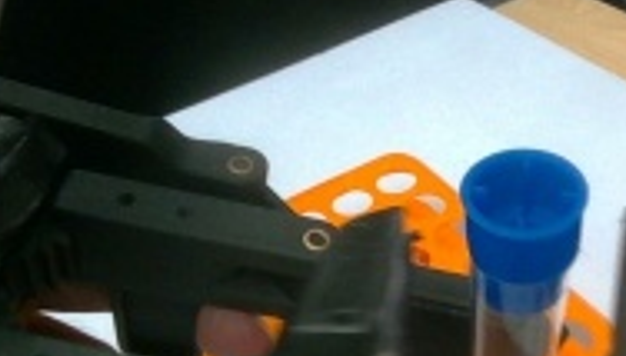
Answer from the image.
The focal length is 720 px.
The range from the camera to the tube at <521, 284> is 92 mm.
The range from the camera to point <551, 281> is 92 mm.
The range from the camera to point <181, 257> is 136 mm.
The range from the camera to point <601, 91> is 424 mm.
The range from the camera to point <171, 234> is 133 mm.
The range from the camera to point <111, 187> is 137 mm.
